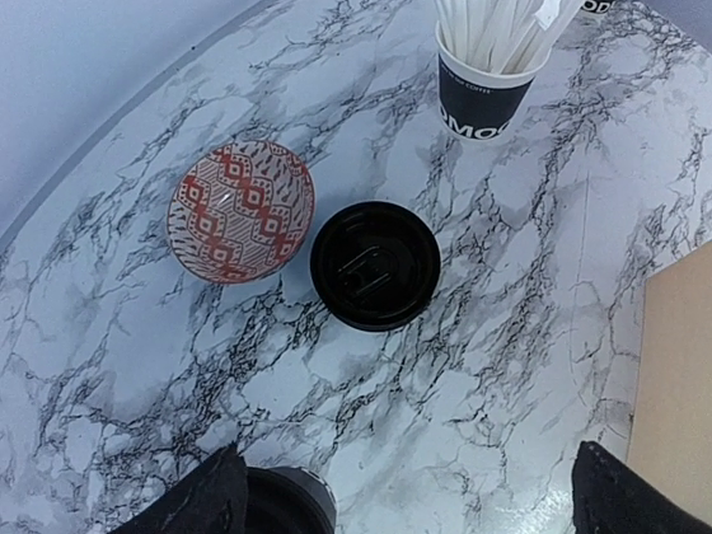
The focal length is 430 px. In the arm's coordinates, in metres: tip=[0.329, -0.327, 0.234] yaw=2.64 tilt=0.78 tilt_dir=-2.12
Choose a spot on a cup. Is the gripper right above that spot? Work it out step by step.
Cup: at (479, 102)
Where the gripper would land: (397, 423)
Gap right in the image: about 0.066 m
Gap up in the image: about 0.231 m
Image right, in the arm's axes = (cos(yaw), sin(yaw)) = (cos(2.64), sin(2.64)) = (-0.877, 0.481)
Image up, in the arm's axes = (-sin(yaw), cos(yaw)) = (-0.481, -0.877)
Move = gap right * image right + gap up * image up = 0.066 * (-0.877, 0.481) + 0.231 * (-0.481, -0.877) = (-0.169, -0.171) m
New position = tip + move = (0.329, -0.327) + (-0.169, -0.171) = (0.160, -0.498) m
Distance to move = sqrt((-0.169)^2 + (-0.171)^2) = 0.240 m
Lined up (within 0.02 m)? 0.240 >= 0.02, so no
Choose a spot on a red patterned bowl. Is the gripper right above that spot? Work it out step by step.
Red patterned bowl: at (242, 206)
Where the gripper would land: (397, 423)
Gap right in the image: about -0.130 m
Gap up in the image: about 0.174 m
Image right, in the arm's axes = (cos(yaw), sin(yaw)) = (cos(2.64), sin(2.64)) = (-0.877, 0.481)
Image up, in the arm's axes = (-sin(yaw), cos(yaw)) = (-0.481, -0.877)
Move = gap right * image right + gap up * image up = -0.130 * (-0.877, 0.481) + 0.174 * (-0.481, -0.877) = (0.030, -0.215) m
New position = tip + move = (0.329, -0.327) + (0.030, -0.215) = (0.359, -0.542) m
Distance to move = sqrt(0.030^2 + (-0.215)^2) = 0.217 m
Lined up (within 0.02 m)? 0.217 >= 0.02, so no
